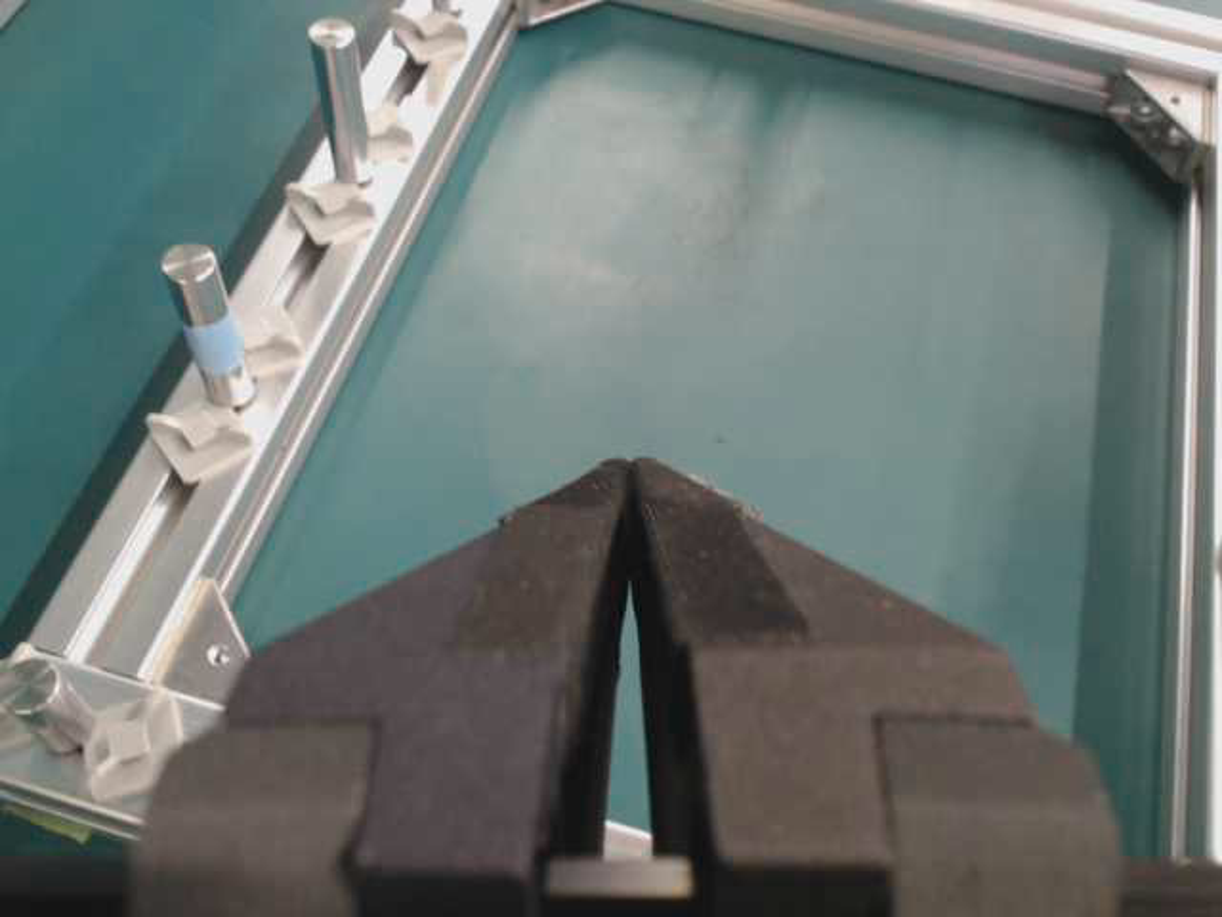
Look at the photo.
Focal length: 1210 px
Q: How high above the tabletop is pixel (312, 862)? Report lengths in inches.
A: Its height is 9.4 in.
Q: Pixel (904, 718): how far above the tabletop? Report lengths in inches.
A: Its height is 9.3 in.
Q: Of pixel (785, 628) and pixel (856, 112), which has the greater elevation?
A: Pixel (785, 628) is higher.
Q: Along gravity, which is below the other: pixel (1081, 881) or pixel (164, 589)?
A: Pixel (164, 589) is lower.
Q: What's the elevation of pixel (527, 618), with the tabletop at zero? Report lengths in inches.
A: It's 8.8 in up.
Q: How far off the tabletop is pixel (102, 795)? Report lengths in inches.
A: It's 1.2 in up.
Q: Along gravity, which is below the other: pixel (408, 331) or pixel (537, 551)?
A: Pixel (408, 331) is lower.
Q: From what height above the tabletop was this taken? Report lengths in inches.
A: It's 11.5 in up.
